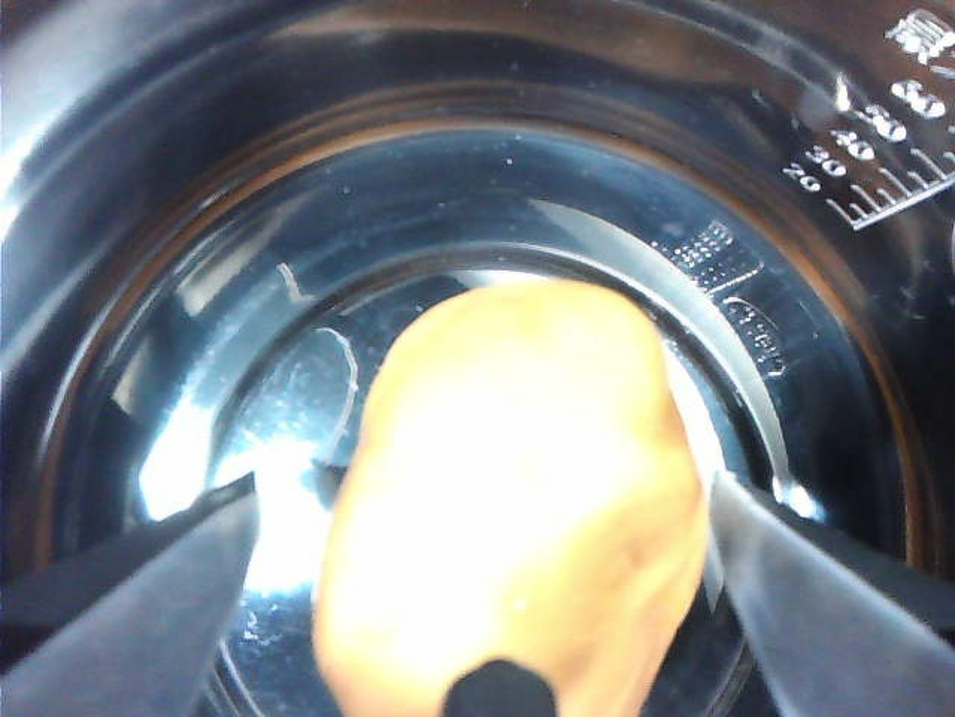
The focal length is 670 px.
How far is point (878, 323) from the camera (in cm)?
13.7
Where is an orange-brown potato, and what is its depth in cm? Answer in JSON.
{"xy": [515, 495], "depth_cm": 9.2}
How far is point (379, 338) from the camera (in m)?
0.165
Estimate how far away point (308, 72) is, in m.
0.119
